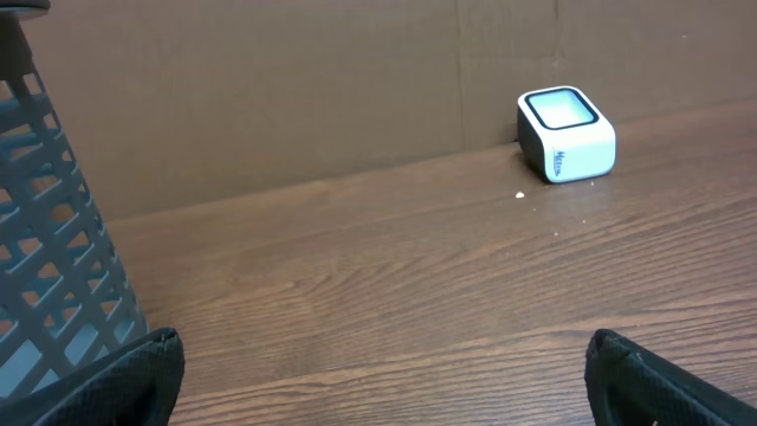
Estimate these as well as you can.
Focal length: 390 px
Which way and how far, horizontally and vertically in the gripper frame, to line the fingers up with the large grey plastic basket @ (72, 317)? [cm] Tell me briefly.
Move the gripper 18.4 cm left and 8.4 cm down.
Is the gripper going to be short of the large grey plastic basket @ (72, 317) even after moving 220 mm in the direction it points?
No
